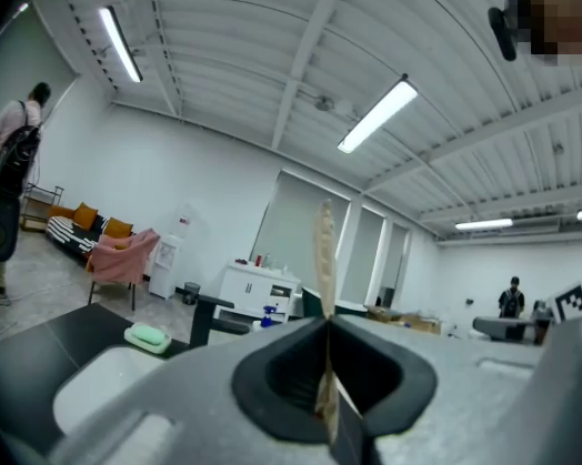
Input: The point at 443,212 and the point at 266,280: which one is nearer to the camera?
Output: the point at 266,280
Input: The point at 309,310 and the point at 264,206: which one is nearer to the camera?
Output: the point at 309,310
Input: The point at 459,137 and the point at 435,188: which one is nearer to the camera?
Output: the point at 459,137
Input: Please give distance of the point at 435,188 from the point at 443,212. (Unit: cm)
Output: approximately 85 centimetres
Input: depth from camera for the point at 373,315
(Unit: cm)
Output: approximately 233 centimetres
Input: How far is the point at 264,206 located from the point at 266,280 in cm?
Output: approximately 121 centimetres
